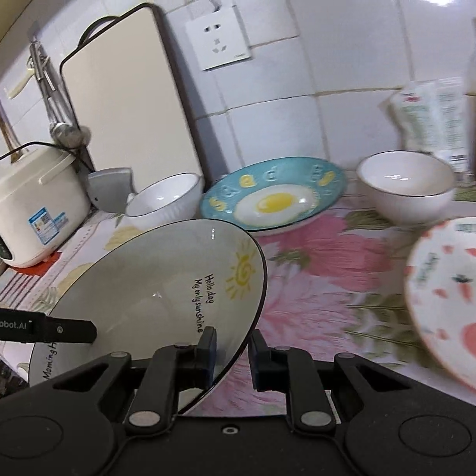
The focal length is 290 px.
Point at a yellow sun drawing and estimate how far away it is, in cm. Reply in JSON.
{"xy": [238, 283], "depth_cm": 17.6}
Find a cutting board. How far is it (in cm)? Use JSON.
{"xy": [126, 96], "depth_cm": 42.3}
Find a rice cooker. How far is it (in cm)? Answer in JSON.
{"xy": [29, 210], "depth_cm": 46.3}
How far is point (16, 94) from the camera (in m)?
0.400
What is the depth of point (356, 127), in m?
0.368
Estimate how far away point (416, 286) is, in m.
0.196
